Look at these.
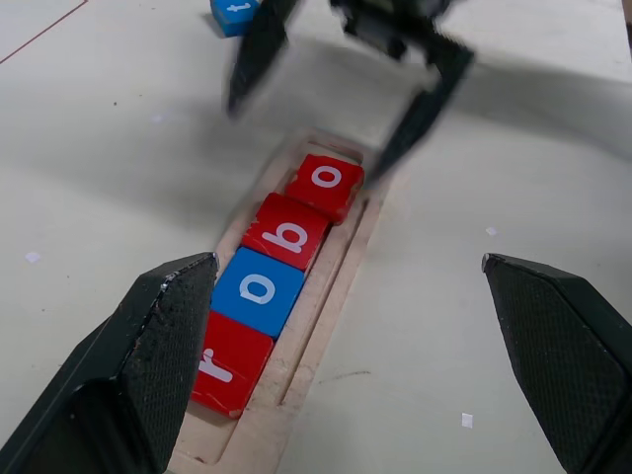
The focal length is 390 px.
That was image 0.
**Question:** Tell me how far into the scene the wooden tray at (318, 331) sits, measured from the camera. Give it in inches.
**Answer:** 6.1 inches

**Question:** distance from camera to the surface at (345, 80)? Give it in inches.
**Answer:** 9.3 inches

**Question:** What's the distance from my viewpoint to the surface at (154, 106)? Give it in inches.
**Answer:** 8.3 inches

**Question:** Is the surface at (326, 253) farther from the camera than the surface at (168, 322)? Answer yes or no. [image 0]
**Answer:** yes

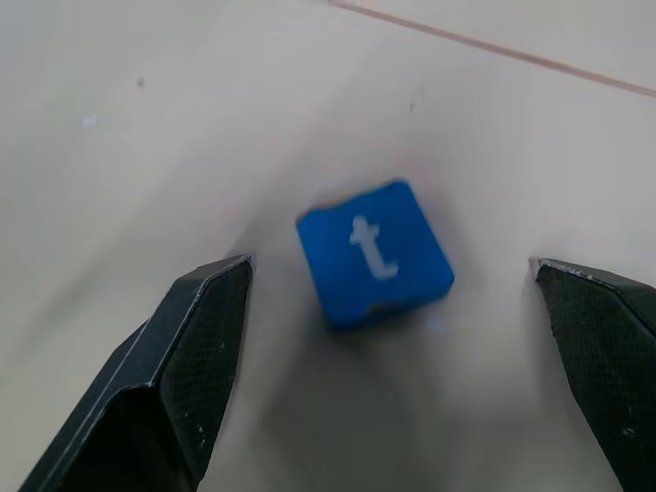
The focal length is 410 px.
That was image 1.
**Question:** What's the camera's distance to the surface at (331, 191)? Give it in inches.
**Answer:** 4.6 inches

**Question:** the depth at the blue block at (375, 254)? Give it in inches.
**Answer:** 3.7 inches

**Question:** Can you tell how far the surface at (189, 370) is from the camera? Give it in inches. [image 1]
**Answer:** 2.6 inches

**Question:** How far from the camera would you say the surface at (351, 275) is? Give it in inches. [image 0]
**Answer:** 6.7 inches

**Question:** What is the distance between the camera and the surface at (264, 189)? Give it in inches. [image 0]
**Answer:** 7.5 inches

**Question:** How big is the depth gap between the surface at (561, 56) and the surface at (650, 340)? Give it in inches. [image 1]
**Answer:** 3.0 inches

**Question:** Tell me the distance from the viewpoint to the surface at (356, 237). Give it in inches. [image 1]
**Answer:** 3.8 inches

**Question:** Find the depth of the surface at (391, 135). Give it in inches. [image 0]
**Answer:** 6.6 inches

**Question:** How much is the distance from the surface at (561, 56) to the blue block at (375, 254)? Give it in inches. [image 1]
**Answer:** 4.2 inches

